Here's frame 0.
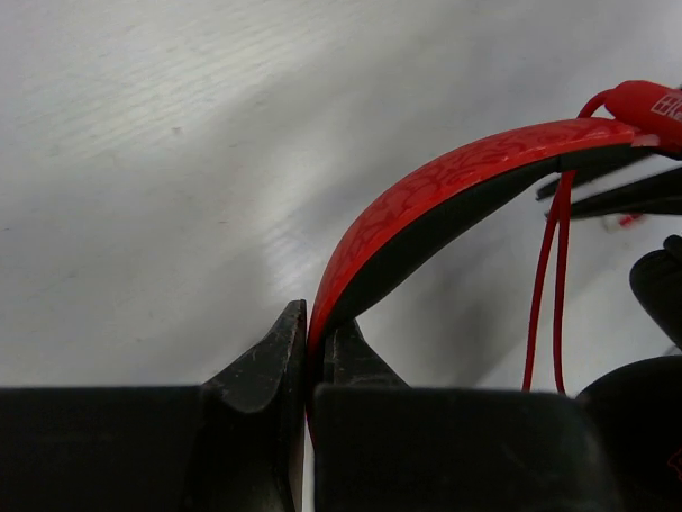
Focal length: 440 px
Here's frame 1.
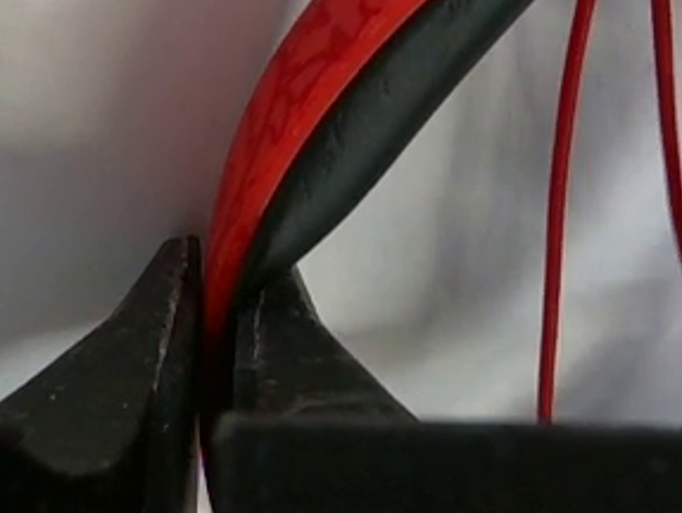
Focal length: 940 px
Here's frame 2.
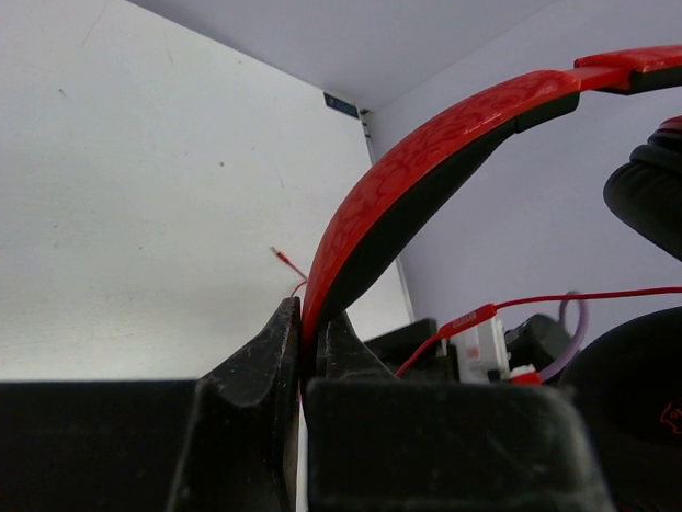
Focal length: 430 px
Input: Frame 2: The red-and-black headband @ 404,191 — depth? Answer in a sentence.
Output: It's 9.9 cm away.
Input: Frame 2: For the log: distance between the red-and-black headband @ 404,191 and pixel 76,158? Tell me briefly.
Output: Approximately 47.8 cm.
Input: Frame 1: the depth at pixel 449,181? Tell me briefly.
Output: Roughly 18.7 cm.
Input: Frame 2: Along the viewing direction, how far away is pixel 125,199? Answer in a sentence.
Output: It's 48.6 cm away.
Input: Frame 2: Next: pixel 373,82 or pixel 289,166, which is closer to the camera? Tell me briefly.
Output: Pixel 289,166.
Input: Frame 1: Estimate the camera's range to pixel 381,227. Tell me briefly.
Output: Depth: 18.1 cm.
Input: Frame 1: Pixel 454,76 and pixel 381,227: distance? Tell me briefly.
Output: About 7.3 cm, straight-line.
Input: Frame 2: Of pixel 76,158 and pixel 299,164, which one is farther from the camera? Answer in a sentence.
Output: My answer is pixel 299,164.
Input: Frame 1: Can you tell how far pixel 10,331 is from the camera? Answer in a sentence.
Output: Pixel 10,331 sits about 13.7 cm away.
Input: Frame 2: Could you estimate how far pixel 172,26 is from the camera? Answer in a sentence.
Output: It's 60.9 cm away.
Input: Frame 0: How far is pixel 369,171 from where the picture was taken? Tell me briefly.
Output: Somewhere near 19.8 cm.
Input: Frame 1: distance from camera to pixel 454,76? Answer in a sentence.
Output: That's 11.0 cm.
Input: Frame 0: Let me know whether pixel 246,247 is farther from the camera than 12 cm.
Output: yep
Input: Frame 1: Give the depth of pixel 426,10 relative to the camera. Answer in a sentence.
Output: It's about 10.1 cm away.
